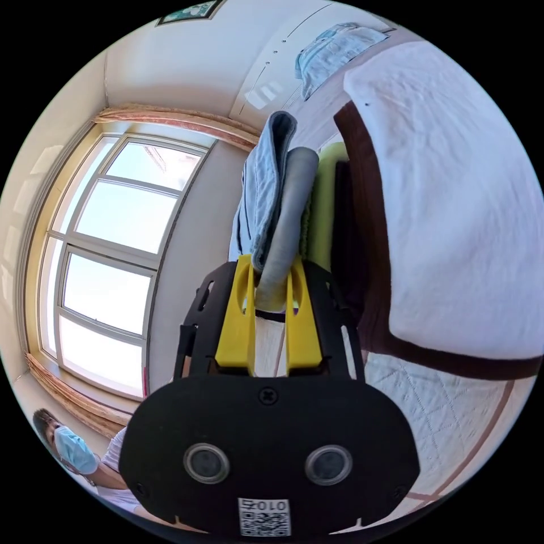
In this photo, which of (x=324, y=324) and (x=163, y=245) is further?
(x=163, y=245)

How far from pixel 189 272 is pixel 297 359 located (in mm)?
1121

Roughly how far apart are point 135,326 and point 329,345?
4.732 ft

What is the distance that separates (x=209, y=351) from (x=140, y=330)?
4.563 feet

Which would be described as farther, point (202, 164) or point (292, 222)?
point (202, 164)

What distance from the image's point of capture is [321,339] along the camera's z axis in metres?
0.07

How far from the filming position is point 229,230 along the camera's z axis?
1112 mm

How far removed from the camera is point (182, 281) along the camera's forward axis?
996 millimetres

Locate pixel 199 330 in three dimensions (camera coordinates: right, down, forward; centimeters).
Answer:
(-3.5, 2.5, 6.9)

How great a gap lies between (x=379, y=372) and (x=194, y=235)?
1.20 meters

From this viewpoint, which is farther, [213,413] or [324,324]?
[324,324]

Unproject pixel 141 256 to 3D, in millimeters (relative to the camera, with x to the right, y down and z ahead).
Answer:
(-975, -167, 951)

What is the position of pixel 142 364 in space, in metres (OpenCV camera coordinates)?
(-0.986, 0.651, 0.863)

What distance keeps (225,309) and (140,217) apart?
1455 millimetres

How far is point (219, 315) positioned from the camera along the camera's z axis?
2.97 inches

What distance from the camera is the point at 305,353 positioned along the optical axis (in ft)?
0.21

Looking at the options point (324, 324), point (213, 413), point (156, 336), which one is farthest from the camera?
point (156, 336)

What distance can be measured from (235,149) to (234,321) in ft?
5.40

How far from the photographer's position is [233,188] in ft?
3.72

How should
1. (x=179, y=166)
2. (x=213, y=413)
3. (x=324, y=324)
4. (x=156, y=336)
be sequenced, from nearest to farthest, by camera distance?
(x=213, y=413), (x=324, y=324), (x=156, y=336), (x=179, y=166)

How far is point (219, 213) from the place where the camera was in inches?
43.03

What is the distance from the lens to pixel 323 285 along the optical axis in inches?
3.56

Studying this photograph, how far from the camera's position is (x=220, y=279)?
0.310ft
